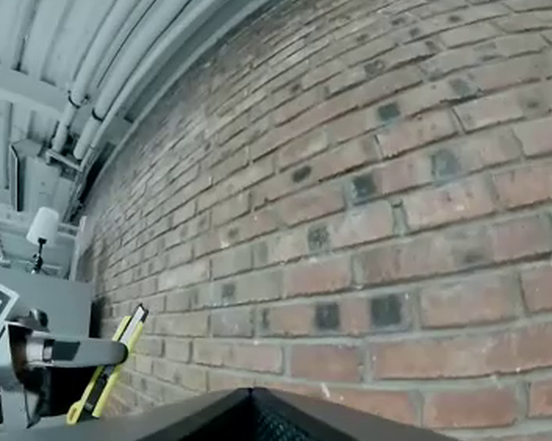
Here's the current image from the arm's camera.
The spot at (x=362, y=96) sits 406 millimetres from the camera.
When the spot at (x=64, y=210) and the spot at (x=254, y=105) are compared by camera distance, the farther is the spot at (x=64, y=210).
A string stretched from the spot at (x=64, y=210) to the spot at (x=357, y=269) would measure 2877 millimetres.
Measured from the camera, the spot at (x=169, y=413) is 63 millimetres away.
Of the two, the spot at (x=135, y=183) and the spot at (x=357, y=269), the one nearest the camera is the spot at (x=357, y=269).
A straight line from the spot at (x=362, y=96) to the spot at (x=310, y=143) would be 124 millimetres long.
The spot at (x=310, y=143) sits 436 millimetres from the camera.
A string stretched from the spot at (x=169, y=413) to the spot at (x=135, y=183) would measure 1139 millimetres.
